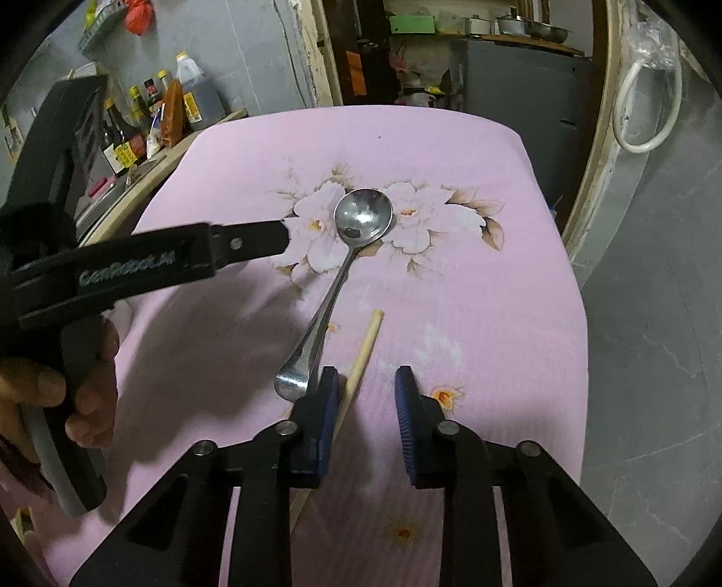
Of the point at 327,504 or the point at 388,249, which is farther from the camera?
the point at 388,249

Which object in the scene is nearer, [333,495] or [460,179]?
[333,495]

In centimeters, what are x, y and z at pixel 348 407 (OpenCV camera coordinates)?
(-0.6, 4.6, 11.9)

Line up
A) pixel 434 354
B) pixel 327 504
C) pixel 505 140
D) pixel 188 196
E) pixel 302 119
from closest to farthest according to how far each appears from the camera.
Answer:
1. pixel 327 504
2. pixel 434 354
3. pixel 505 140
4. pixel 188 196
5. pixel 302 119

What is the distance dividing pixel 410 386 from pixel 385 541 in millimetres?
70

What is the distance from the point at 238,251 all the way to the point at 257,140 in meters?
0.293

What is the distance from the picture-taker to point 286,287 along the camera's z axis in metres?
0.172

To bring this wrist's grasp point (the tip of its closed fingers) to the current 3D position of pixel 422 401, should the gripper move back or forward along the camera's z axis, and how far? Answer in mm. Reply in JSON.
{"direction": "back", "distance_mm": 31}

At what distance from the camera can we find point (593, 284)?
0.677 meters

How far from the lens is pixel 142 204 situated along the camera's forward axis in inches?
15.24

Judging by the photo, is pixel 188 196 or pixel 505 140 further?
pixel 188 196

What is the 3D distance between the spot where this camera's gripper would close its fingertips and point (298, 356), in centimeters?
3.6

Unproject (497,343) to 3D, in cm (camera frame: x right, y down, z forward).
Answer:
(6.8, 2.0, 12.8)

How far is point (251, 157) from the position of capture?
302 mm

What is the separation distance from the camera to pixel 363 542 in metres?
0.084

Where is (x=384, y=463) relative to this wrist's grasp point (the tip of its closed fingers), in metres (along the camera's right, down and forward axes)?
(0.008, 0.031, -0.026)

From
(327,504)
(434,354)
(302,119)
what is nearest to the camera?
(327,504)

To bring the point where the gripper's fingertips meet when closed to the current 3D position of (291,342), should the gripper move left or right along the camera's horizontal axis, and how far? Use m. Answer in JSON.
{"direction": "left", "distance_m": 0.039}

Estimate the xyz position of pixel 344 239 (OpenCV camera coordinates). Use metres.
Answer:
(-0.013, -0.045, 0.189)

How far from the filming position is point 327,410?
0.092 metres

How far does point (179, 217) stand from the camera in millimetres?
264

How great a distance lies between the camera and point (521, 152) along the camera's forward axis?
237 millimetres

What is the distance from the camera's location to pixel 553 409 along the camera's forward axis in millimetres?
104

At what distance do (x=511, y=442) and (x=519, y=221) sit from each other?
0.504 ft

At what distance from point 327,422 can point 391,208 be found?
0.492 ft

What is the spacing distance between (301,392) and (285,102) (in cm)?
72.3

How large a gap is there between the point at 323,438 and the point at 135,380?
0.554 feet
